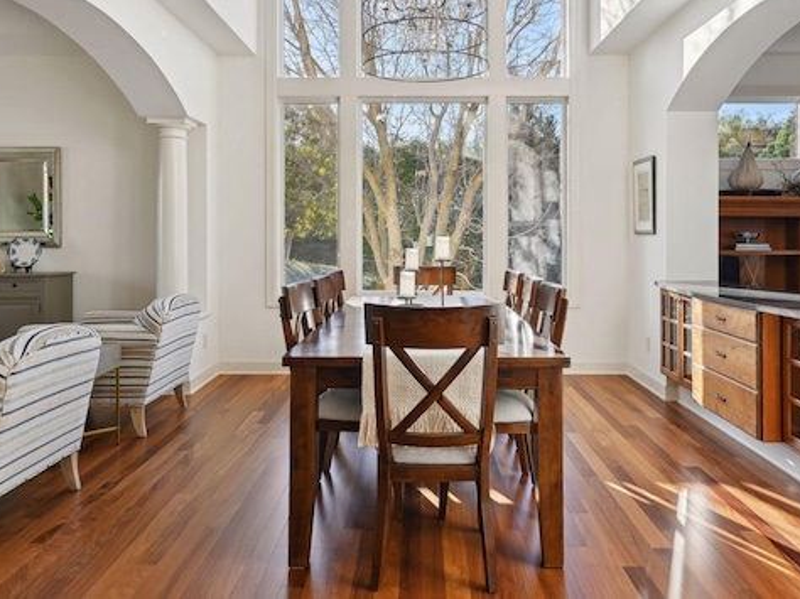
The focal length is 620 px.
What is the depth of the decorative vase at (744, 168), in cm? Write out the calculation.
Endpoints: (748, 141), (748, 193)
True span: about 40.9 cm
Span in pixels = 193 - 141 = 52 px
Distance = focal length * true span / span in pixels = 620 * 40.9 / 52 = 487.7 cm
